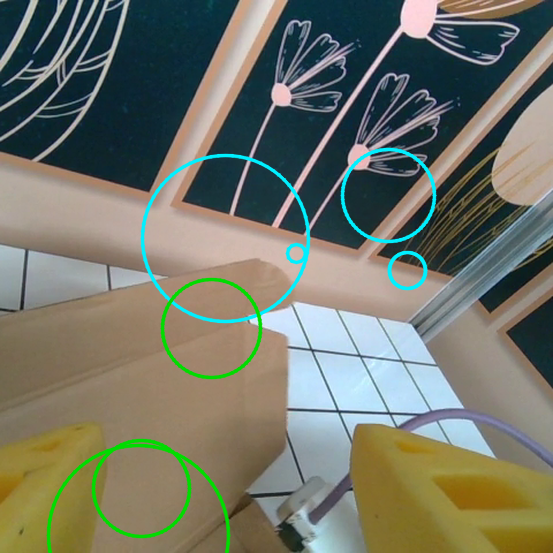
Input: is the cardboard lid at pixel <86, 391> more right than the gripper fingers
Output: No.
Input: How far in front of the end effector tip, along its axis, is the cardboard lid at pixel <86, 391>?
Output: 0.136 m.
